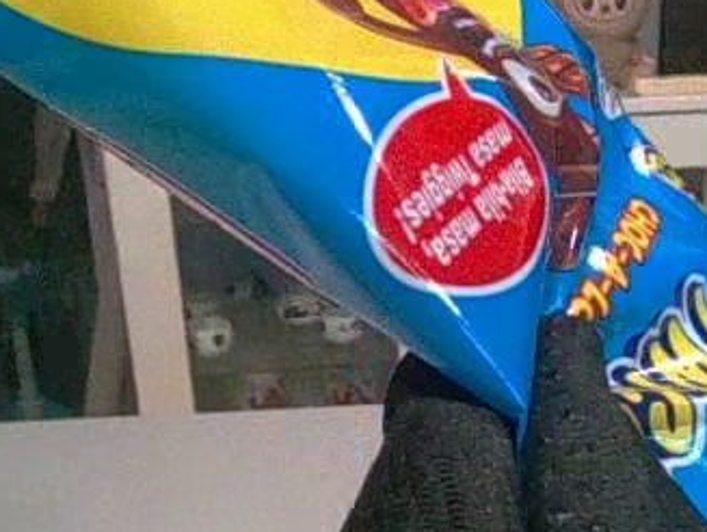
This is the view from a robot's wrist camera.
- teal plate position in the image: No teal plate in view.
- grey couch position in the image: Can't see any grey couch.
